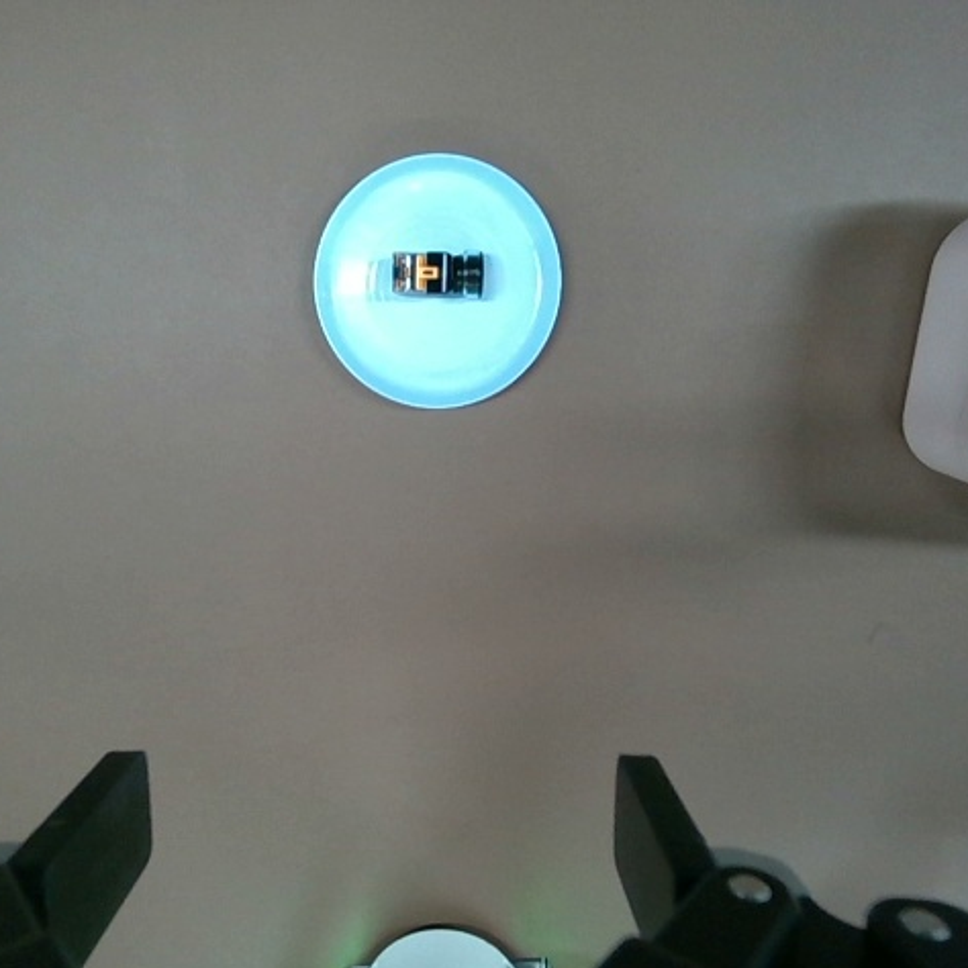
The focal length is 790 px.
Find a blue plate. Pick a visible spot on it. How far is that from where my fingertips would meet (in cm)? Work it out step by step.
Where the fingertips would meet: pixel (383, 798), depth ≈ 16.4 cm
Blue plate: pixel (429, 352), depth ≈ 61.3 cm
Ahead = object depth − fingertip depth = 61.3 − 16.4 = 44.9 cm
Right of the fingertips ≈ 0.8 cm
Down from the fingertips ≈ -17.6 cm
Total distance = √(ahead² + right² + down²) = √(44.9² + 0.8² + (-17.6)²) = 48.2 cm
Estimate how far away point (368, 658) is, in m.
0.674
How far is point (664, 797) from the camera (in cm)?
13.0
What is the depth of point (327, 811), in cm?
70.5
